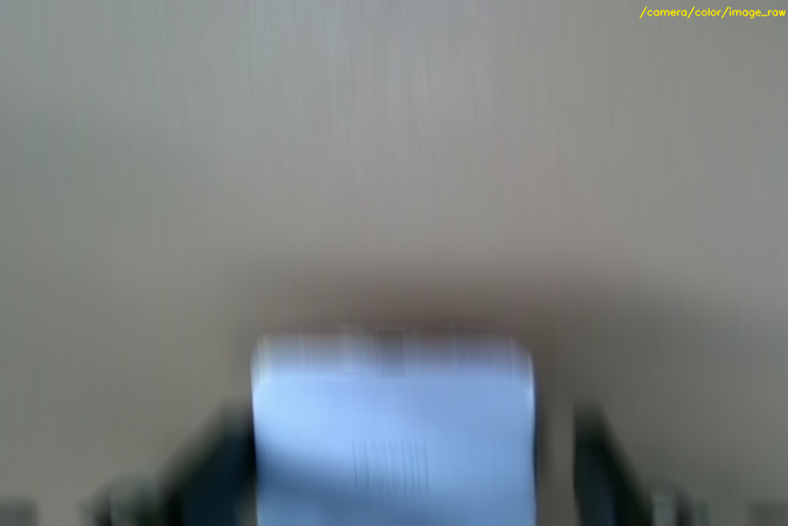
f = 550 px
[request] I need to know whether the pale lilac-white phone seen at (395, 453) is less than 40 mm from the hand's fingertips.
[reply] yes
